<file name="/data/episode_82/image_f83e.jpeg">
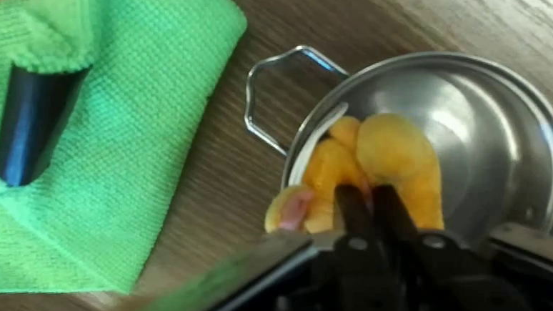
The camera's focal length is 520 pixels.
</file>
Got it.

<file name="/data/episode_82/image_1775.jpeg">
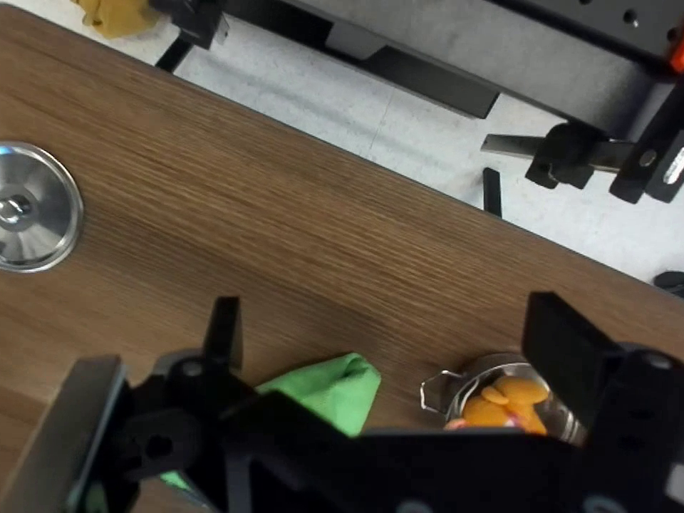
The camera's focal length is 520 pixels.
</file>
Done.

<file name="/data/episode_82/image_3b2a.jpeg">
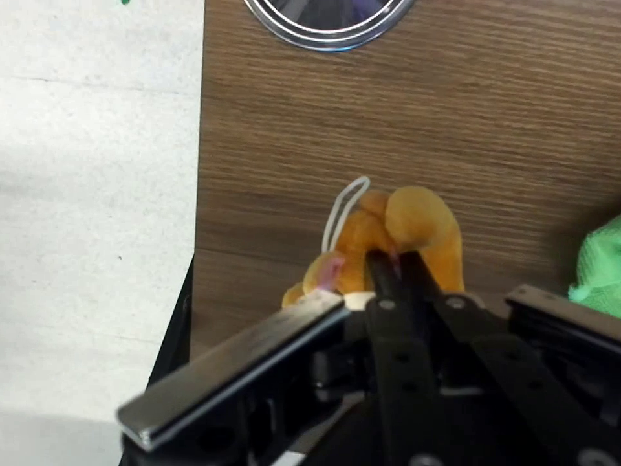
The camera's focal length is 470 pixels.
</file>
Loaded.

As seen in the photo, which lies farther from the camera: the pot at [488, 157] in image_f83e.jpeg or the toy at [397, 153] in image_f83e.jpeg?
the pot
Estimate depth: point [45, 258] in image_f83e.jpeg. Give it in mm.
around 227 mm
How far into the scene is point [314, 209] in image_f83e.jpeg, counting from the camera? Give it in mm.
around 161 mm
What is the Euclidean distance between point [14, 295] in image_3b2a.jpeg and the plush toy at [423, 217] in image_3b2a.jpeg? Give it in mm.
around 1336 mm
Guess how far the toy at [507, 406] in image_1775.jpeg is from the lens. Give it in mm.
around 413 mm
